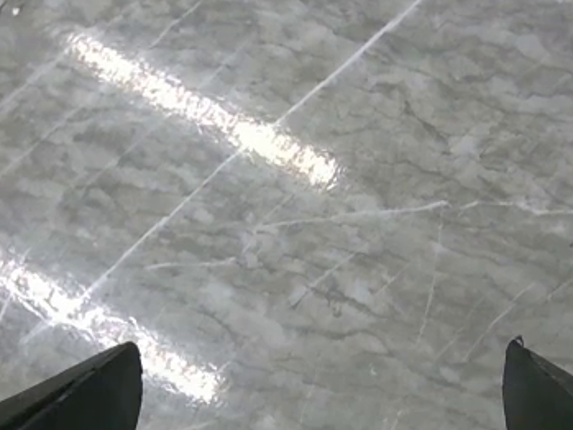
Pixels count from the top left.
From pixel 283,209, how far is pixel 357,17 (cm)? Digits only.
10.2

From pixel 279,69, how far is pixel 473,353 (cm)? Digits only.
16.8

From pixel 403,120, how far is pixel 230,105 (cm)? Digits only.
8.6

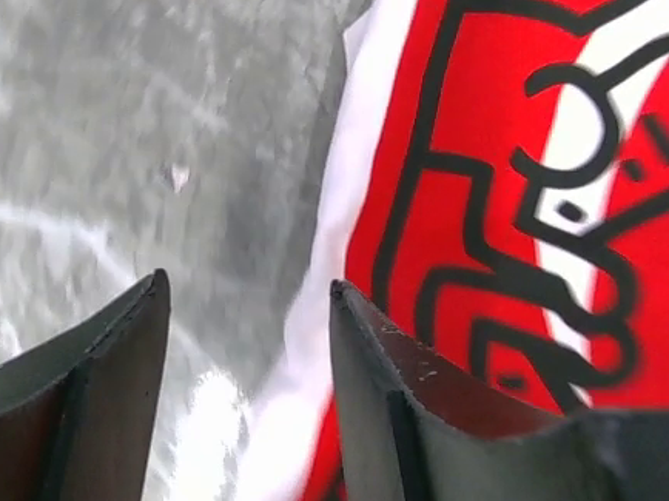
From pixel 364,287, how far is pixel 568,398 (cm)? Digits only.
7.2

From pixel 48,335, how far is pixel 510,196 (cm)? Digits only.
18.3

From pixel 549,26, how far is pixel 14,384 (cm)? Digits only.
20.0

